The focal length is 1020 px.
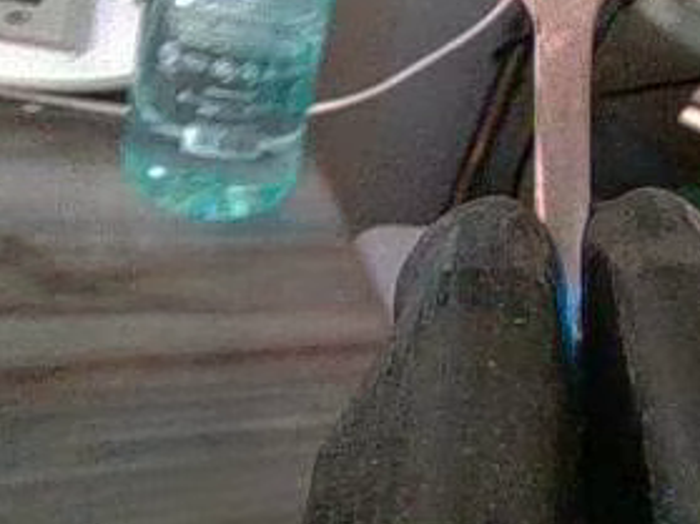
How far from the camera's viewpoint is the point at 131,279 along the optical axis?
0.343m

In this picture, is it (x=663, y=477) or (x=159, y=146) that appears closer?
(x=663, y=477)

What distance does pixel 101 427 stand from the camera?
0.919ft

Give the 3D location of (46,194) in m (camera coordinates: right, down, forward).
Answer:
(-0.107, -0.025, 0.376)

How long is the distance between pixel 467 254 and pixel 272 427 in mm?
222

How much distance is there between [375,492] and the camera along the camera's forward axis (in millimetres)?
64

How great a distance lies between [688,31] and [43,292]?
383mm

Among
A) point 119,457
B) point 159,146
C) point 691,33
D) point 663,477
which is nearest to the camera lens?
point 663,477

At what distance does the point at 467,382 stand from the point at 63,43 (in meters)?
0.376

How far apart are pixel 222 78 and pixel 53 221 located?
7.6 cm

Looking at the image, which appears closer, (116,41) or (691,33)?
(116,41)

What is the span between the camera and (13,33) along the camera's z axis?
1.333 ft

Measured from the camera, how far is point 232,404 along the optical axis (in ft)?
0.980

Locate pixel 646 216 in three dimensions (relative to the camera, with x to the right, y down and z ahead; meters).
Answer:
(0.025, -0.004, 0.085)

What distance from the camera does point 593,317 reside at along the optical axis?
0.262 ft

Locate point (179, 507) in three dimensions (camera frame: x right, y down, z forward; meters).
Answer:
(-0.041, 0.059, 0.261)

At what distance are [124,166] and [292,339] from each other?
116 millimetres

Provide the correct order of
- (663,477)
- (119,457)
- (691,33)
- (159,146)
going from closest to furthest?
1. (663,477)
2. (119,457)
3. (159,146)
4. (691,33)

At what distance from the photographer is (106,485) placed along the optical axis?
263mm

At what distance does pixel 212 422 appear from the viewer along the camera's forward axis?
29.1cm

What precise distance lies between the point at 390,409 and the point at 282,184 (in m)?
0.323

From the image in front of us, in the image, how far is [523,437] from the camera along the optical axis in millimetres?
63
